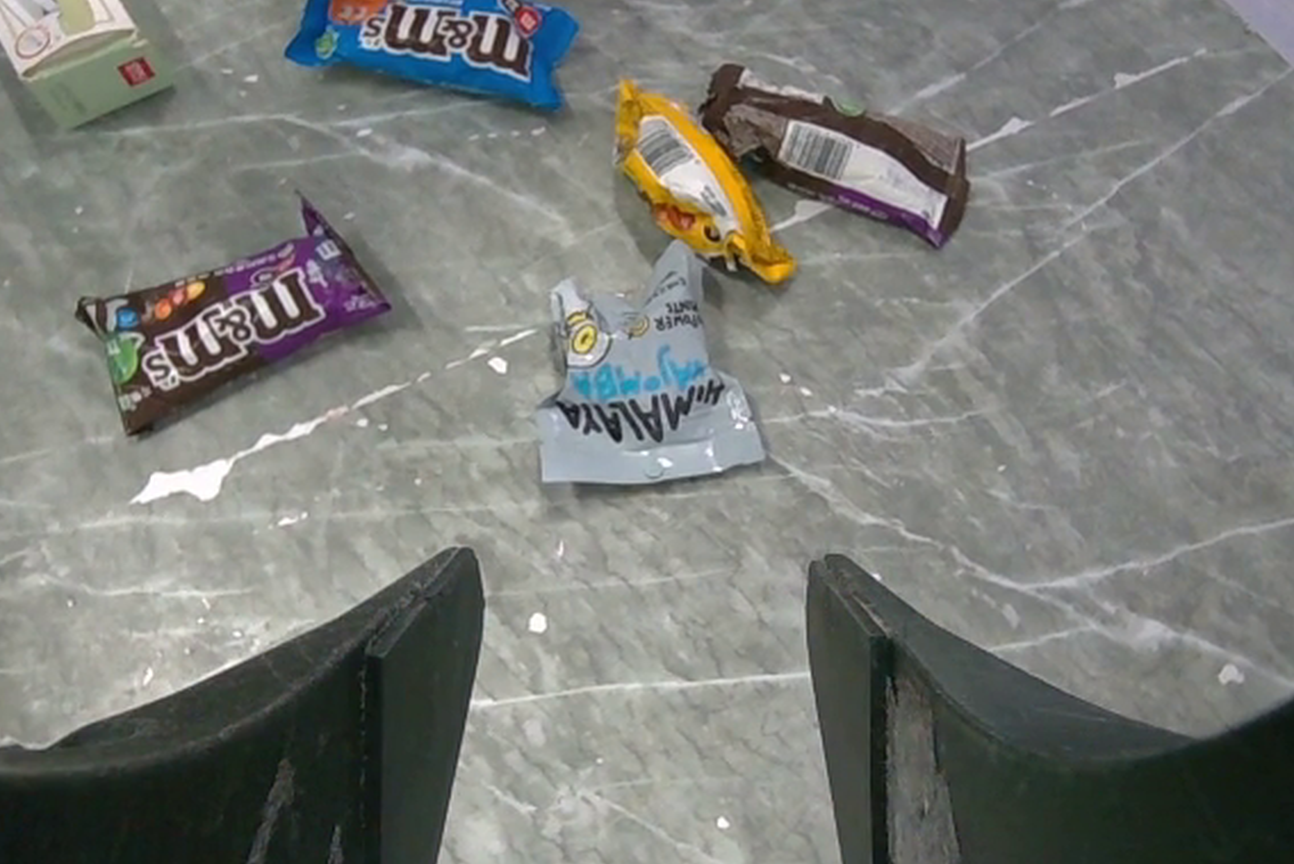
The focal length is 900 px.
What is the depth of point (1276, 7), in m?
0.476
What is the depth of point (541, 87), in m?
0.422
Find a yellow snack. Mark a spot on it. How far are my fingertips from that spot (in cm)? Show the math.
Where the fingertips would meet: at (659, 562), depth ≈ 14.9 cm
Yellow snack: at (698, 194), depth ≈ 37.3 cm
Forward = object depth − fingertip depth = 37.3 − 14.9 = 22.4 cm
Right of the fingertips ≈ 1.2 cm
Down from the fingertips ≈ -12.7 cm
Total distance = √(forward² + right² + down²) = √(22.4² + 1.2² + (-12.7)²) = 25.8 cm
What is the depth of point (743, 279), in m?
0.403
